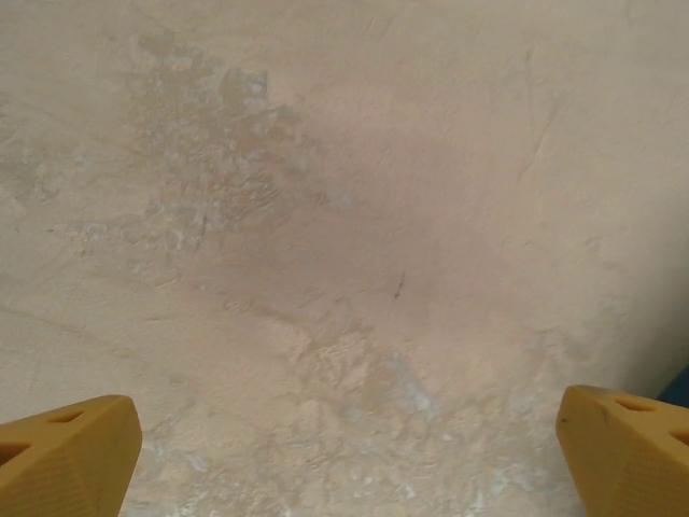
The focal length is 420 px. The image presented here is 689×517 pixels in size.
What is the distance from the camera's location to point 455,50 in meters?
0.236

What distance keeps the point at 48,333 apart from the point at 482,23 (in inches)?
10.93

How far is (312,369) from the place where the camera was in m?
0.194

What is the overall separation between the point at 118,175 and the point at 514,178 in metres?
0.201

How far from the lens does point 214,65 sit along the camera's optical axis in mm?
222

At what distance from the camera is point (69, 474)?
7.3cm

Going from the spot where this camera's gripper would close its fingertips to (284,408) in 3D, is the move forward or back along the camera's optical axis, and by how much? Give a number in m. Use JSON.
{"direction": "forward", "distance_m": 0.097}

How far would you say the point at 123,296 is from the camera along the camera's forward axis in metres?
0.195

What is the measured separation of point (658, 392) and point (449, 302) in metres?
0.112

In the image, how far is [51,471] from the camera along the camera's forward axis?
68mm

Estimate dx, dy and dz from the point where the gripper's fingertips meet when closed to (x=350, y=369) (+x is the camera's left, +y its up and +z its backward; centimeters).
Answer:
(-0.3, -1.7, -10.3)

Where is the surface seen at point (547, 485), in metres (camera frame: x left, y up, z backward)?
(-0.095, -0.104, -0.192)

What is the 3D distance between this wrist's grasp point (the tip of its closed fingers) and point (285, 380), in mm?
105

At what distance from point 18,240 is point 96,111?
0.241ft

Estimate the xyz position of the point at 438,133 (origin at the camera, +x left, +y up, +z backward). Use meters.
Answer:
(-0.052, 0.067, -0.224)

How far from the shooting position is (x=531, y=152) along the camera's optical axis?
22.6 cm

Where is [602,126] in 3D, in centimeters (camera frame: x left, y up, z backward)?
(-14.6, 7.3, -23.3)

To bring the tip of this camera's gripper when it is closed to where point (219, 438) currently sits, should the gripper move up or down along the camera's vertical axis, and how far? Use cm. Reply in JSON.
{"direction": "down", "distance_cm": 4.5}

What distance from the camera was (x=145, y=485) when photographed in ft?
0.589

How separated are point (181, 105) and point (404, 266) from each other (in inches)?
5.54

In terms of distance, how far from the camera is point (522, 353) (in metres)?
0.203

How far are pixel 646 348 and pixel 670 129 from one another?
0.410ft
